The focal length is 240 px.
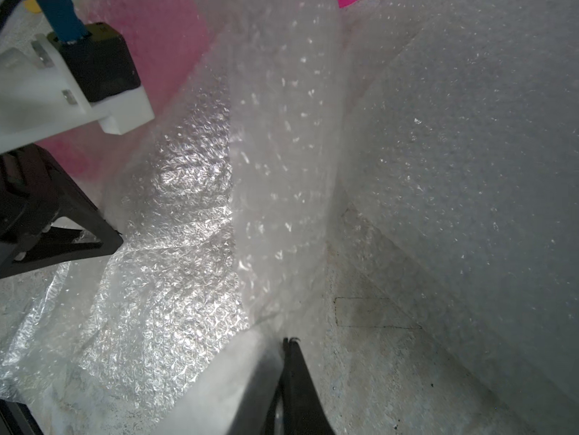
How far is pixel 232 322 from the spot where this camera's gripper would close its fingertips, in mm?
100

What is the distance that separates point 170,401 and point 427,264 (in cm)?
20.9

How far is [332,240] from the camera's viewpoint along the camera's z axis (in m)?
0.19

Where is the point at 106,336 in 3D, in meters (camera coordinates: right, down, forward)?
(-0.156, 0.095, 0.196)

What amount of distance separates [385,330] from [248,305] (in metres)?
0.10

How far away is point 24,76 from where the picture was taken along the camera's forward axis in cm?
10.4

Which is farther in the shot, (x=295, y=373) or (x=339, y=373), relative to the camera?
(x=339, y=373)

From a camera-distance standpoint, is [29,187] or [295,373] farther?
[29,187]

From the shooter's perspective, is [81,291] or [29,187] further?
[81,291]

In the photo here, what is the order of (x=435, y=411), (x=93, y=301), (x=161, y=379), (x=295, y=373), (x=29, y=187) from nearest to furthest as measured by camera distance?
(x=295, y=373)
(x=29, y=187)
(x=435, y=411)
(x=161, y=379)
(x=93, y=301)

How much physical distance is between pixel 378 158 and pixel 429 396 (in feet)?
0.49

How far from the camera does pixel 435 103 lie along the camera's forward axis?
0.630 ft

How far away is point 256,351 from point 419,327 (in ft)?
0.42

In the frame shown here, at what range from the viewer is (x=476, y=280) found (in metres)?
0.17

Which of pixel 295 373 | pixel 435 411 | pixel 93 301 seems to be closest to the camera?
pixel 295 373

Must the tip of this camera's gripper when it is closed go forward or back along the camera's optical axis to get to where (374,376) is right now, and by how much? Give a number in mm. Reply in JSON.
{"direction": "forward", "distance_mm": 70}

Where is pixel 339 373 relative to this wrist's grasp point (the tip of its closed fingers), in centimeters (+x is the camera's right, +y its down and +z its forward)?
(4.0, 4.8, 7.3)

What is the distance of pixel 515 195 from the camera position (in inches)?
6.78

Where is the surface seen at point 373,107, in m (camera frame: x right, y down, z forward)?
(0.066, -0.082, 0.199)

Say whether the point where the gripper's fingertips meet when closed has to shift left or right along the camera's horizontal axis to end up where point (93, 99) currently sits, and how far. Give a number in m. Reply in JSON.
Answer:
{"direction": "left", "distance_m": 0.100}

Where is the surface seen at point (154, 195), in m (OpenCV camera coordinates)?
(-0.124, -0.019, 0.215)

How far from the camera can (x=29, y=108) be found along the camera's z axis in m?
0.11

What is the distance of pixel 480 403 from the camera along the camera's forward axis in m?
0.15

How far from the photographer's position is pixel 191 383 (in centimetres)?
17.9

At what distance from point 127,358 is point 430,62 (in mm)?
329

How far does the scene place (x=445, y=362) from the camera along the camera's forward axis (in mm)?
161

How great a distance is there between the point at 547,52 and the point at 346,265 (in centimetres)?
20.2
